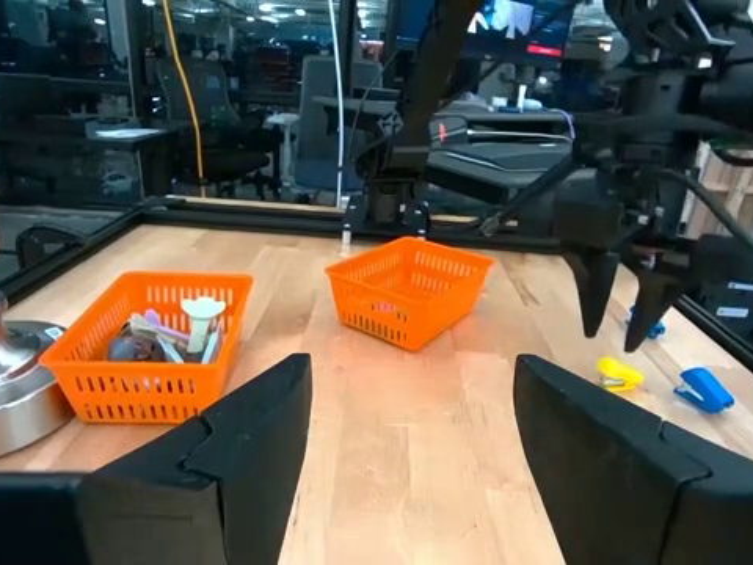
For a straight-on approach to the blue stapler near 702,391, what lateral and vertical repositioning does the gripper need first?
Right 269 millimeters and down 168 millimeters.
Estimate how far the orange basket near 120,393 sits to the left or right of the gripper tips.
Left 171 millimeters.
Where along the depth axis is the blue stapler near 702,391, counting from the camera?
Approx. 417 millimeters.
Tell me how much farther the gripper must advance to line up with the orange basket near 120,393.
Approx. 191 millimeters.
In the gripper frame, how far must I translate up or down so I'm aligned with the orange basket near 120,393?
Down 123 millimeters.
